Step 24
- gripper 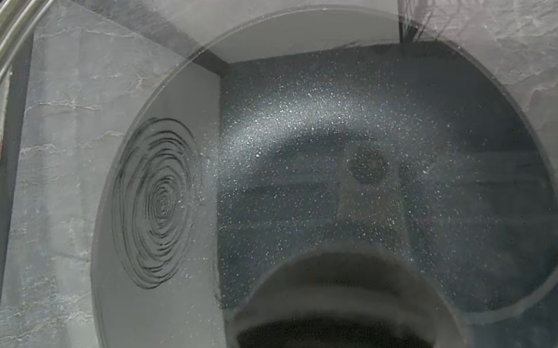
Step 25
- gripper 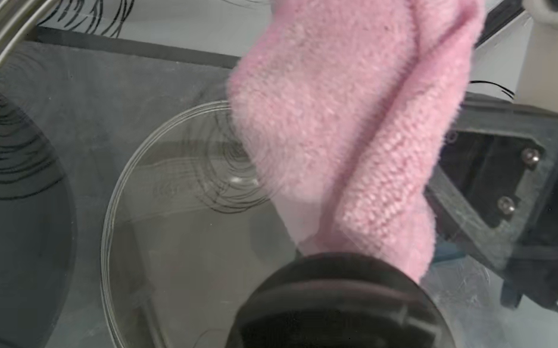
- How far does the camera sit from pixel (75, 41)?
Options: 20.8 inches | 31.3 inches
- 20.8 inches
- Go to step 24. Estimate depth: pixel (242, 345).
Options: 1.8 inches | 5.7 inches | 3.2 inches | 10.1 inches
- 3.2 inches
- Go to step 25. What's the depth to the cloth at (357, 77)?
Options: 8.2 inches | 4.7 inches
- 4.7 inches
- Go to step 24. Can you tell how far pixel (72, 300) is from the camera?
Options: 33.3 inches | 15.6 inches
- 15.6 inches
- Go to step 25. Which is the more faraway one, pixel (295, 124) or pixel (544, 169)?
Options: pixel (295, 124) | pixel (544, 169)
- pixel (544, 169)
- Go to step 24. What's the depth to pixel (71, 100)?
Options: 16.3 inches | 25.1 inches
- 16.3 inches
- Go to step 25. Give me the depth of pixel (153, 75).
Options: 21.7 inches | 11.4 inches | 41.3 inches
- 21.7 inches
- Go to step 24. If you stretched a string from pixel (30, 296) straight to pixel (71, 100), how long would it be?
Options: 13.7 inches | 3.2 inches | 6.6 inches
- 6.6 inches
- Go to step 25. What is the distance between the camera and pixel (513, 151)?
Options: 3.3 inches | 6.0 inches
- 6.0 inches
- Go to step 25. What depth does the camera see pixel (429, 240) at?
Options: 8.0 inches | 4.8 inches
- 4.8 inches
